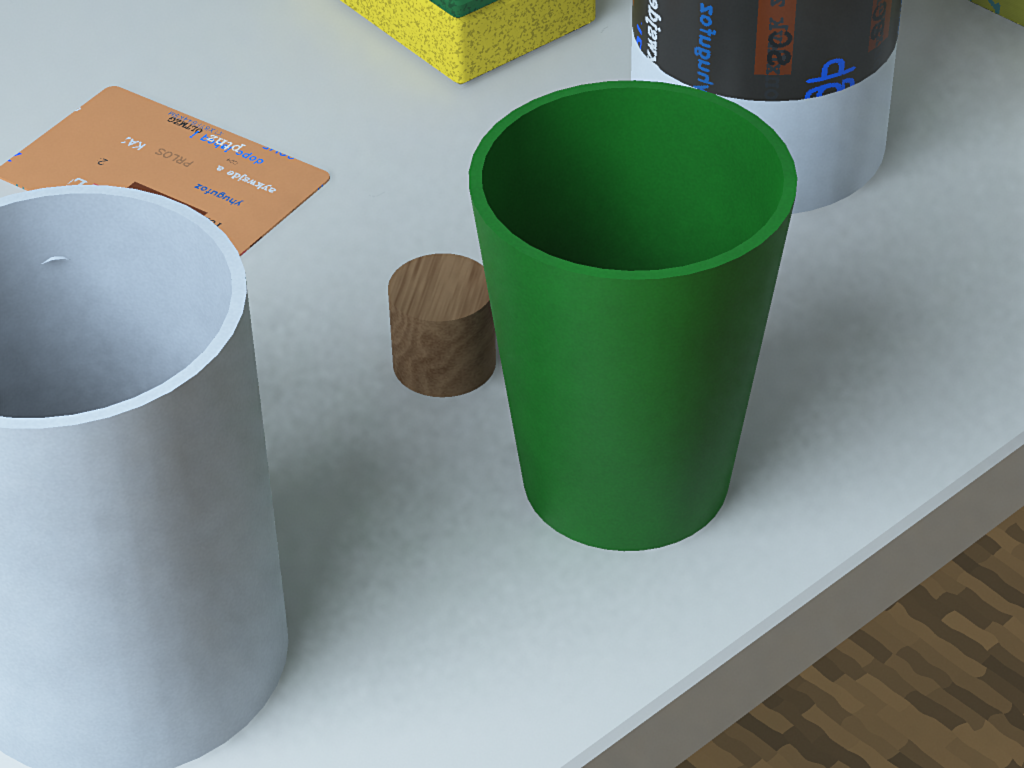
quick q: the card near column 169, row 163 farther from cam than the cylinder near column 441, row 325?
yes
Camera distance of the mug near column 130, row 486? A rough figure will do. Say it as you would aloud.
forty-eight centimetres
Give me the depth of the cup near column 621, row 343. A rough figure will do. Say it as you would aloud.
fifty-three centimetres
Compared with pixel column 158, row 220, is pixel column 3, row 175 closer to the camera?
no
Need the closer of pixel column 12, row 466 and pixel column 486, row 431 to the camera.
pixel column 12, row 466
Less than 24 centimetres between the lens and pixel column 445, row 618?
no
